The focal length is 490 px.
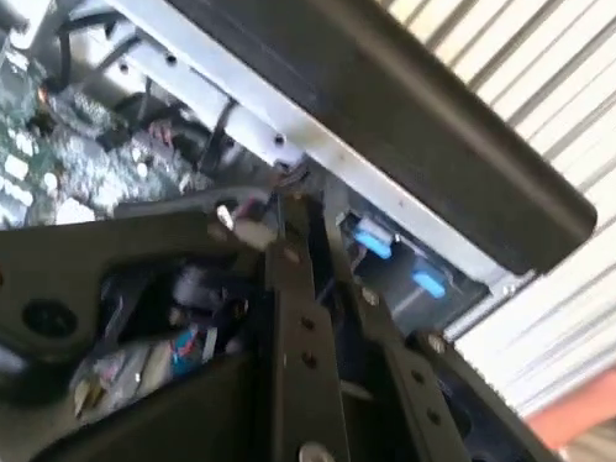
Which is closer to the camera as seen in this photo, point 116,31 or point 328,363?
point 328,363

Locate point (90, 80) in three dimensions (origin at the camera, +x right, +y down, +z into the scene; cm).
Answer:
(-14.0, -9.6, 30.9)

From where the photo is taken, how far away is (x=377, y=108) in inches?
6.31

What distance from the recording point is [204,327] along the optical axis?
106 mm

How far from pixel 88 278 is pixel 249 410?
0.033 meters

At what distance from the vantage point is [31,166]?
0.323 metres

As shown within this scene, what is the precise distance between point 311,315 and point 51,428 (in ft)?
0.155

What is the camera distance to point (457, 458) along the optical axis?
75 millimetres

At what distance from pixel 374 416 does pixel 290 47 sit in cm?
11.1

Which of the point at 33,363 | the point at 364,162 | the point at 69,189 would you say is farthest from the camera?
the point at 69,189

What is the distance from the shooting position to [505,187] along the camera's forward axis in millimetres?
176

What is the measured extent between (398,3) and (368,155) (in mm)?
176

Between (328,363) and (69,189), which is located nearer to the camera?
(328,363)

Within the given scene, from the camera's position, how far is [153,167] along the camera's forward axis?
0.326 m

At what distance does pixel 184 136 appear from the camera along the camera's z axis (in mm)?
316

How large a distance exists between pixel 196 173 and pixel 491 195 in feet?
0.692

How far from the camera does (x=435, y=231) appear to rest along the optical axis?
0.604ft

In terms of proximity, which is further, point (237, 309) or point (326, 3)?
point (326, 3)

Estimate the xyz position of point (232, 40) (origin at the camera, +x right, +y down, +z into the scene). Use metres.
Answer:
(-0.023, -0.058, 0.149)

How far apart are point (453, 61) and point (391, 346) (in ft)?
0.880

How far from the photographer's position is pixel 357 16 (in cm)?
15.0

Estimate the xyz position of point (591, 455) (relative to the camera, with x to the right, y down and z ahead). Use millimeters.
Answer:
(393, 311, 678)

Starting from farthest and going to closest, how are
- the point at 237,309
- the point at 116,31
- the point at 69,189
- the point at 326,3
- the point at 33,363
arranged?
the point at 69,189 → the point at 116,31 → the point at 326,3 → the point at 237,309 → the point at 33,363
